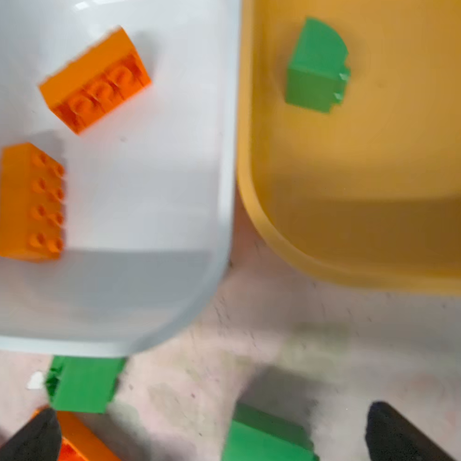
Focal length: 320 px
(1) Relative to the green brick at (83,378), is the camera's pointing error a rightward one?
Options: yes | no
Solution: yes
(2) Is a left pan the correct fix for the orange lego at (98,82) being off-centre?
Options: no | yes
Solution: yes
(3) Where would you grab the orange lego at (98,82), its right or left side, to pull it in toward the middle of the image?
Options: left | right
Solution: right
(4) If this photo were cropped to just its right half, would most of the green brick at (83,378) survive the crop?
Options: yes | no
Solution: no
